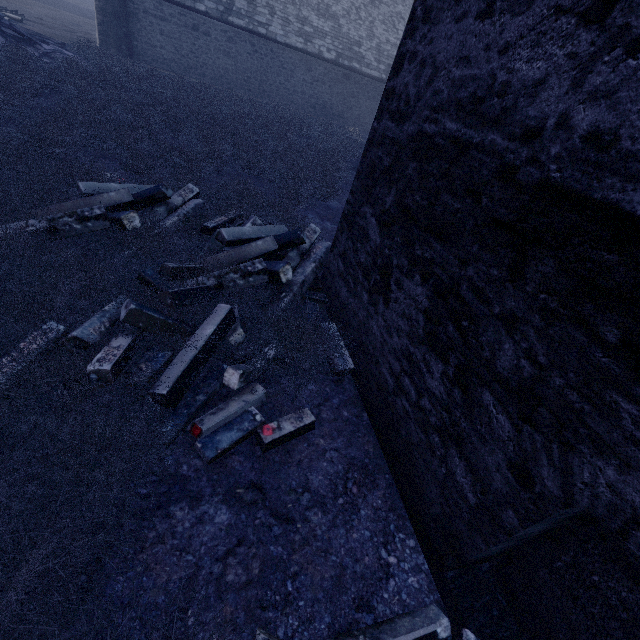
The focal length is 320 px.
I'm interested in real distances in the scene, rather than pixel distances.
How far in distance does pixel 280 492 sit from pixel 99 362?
5.39 ft

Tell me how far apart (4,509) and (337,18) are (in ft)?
82.5

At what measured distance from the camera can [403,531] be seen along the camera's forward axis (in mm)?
2473

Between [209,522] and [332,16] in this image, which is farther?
[332,16]

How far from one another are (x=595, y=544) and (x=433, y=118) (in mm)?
2935

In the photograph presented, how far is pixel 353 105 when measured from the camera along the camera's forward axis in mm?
20016

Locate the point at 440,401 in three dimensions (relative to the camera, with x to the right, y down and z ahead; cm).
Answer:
(85, 58, 227)

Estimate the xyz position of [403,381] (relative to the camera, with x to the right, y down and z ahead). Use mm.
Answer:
(700, 516, 2684)

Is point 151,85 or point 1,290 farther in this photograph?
point 151,85

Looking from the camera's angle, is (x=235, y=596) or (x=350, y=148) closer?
(x=235, y=596)

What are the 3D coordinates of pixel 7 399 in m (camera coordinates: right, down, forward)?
(-2.12, 0.54, 2.17)

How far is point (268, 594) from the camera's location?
6.44ft

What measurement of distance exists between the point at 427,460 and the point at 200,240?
3.77m

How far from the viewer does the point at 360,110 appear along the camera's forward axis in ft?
66.5

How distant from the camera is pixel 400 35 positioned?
66.0ft

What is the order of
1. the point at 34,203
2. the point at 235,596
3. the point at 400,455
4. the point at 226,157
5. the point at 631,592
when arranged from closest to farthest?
1. the point at 631,592
2. the point at 235,596
3. the point at 400,455
4. the point at 34,203
5. the point at 226,157

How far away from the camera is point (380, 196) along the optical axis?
10.4 feet

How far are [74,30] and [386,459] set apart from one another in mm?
28164

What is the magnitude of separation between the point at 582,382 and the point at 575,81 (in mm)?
1405

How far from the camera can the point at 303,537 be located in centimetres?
225

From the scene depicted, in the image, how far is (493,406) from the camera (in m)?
1.86

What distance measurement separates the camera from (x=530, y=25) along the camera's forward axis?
1.75m

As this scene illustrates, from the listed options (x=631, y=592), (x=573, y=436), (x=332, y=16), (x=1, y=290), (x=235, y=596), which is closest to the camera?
(x=573, y=436)
